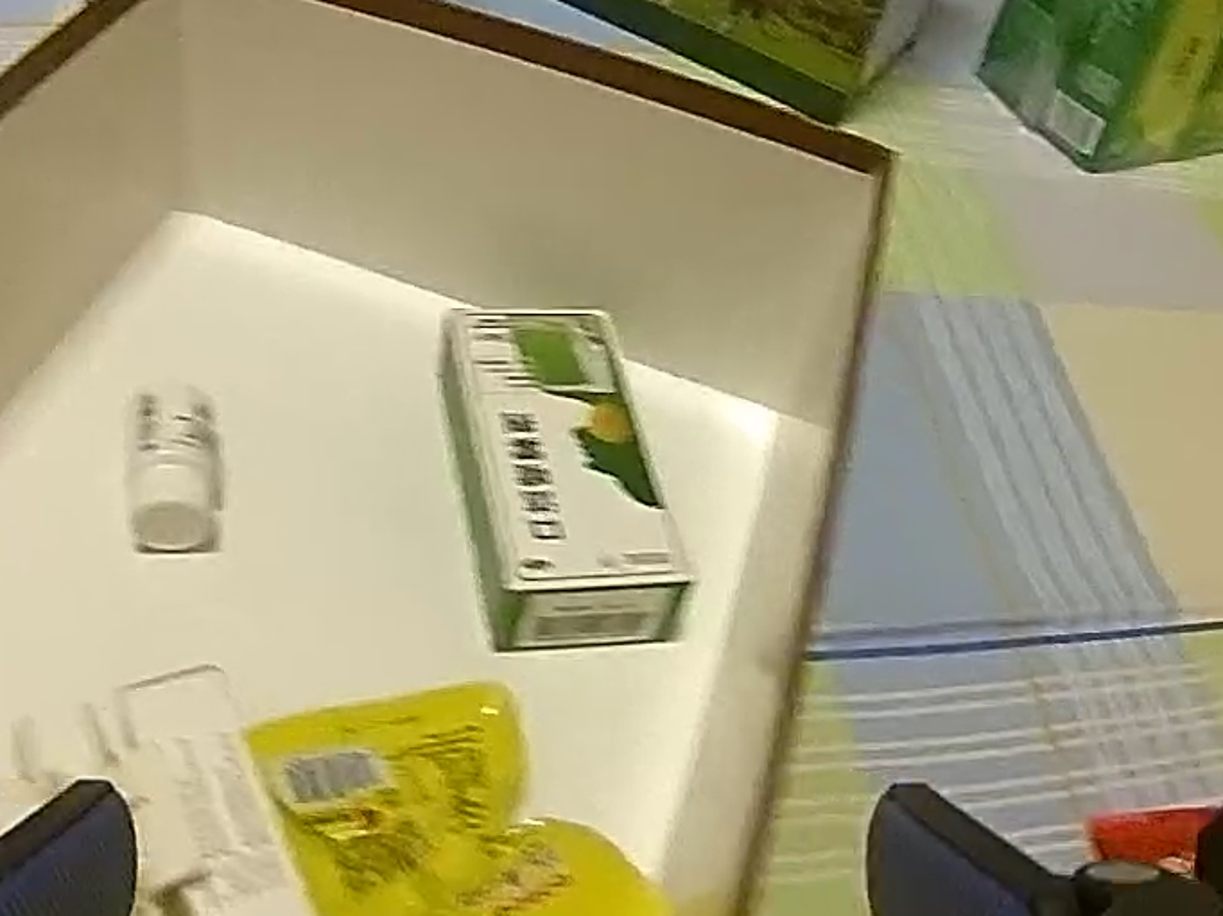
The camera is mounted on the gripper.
**If a crop box centered on the white pill bottle @ <176, 468> were slid until it was centered on the yellow sachet @ <433, 868>, would it slide right or left?**
right

**Which of the white pill bottle @ <176, 468> or the yellow sachet @ <433, 868> leaves more empty space between itself and the top of the image?**
the yellow sachet

**In the horizontal range covered by the white pill bottle @ <176, 468> and the yellow sachet @ <433, 868>, is the yellow sachet @ <433, 868> at the left or right end?**
right

**If this photo were rotated a quarter turn clockwise, which part would the brown box @ <836, 492> end up in, bottom or top?**
bottom

**Should someone behind the camera, looking the same way, grab the brown box @ <836, 492> with their right or left hand if they want to reach across their body?**
left

